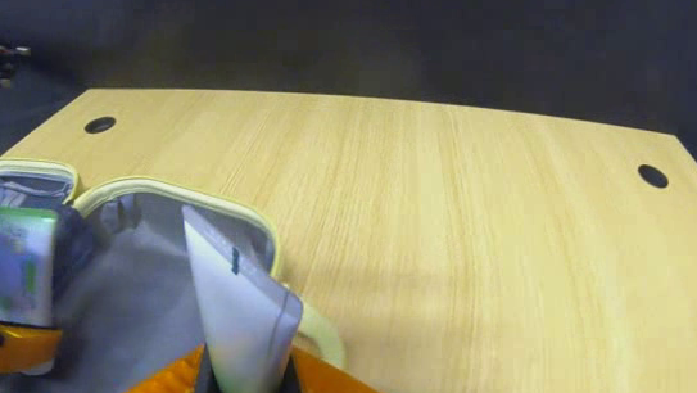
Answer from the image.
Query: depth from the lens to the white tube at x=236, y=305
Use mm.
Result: I'd estimate 101 mm.
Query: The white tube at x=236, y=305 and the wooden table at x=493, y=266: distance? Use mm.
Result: Around 338 mm, point to point.
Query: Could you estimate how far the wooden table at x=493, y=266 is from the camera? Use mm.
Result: Around 387 mm.
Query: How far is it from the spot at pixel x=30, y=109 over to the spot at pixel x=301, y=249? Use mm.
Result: About 705 mm apart.
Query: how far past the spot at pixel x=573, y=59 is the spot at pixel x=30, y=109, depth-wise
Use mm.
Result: 165 mm more distance.
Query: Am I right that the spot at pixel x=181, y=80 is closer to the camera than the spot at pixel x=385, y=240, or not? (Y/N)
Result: N.
